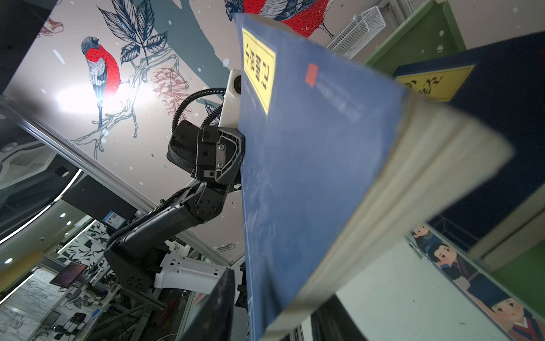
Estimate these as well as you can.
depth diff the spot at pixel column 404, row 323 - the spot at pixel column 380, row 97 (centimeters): 29.3
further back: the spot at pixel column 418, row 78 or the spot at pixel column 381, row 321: spot at pixel column 381, row 321
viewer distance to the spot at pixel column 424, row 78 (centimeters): 19.3
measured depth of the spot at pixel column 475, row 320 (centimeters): 28.3
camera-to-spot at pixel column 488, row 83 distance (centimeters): 13.8
